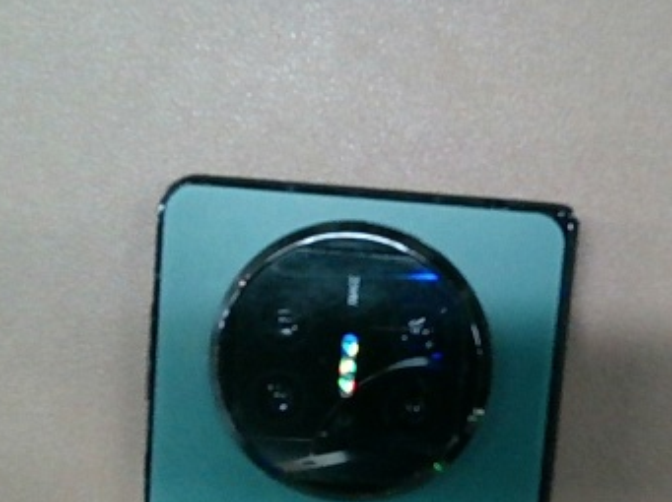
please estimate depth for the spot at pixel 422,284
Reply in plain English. The depth is 4.9 inches.
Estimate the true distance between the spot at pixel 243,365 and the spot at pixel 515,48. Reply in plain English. Around 2.9 inches, point to point.
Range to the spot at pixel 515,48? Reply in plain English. 5.3 inches.
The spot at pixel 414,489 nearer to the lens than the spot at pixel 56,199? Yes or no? Yes
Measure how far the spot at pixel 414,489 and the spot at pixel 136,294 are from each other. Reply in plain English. Looks like 2.5 inches.
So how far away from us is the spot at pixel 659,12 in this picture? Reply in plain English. I'd say 5.1 inches.
